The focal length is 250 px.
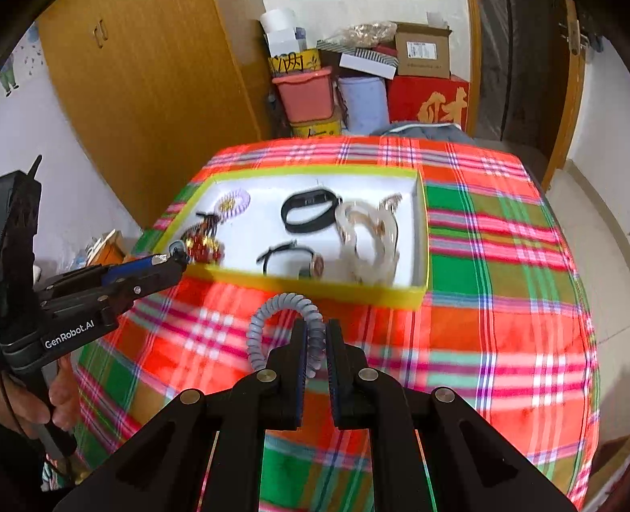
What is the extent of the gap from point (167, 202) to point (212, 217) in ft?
2.821

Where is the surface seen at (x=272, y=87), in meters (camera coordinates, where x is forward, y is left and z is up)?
(0.805, 0.165, 0.670)

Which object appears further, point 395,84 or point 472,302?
point 395,84

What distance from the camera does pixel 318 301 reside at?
20.6cm

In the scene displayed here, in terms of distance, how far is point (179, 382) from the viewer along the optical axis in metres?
0.177

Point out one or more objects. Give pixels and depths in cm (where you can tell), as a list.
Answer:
- coil tie (275,317)
- yellow-rimmed tray (316,292): 19.7 cm
- plaid-covered worktop (497,244): 20.6 cm

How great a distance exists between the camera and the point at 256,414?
0.055 metres

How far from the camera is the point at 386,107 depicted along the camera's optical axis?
88.3cm

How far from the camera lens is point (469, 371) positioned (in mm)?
143

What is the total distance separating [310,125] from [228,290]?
85.8 cm

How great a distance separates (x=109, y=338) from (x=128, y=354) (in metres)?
0.052

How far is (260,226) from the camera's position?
0.276 meters

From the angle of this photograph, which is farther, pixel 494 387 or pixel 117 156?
pixel 117 156

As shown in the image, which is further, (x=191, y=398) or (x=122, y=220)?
(x=122, y=220)

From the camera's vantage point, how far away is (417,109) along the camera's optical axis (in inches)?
35.32

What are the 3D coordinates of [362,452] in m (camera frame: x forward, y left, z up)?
(0.125, -0.033, -0.131)

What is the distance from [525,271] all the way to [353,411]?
9.14 inches

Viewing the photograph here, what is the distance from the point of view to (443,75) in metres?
0.753
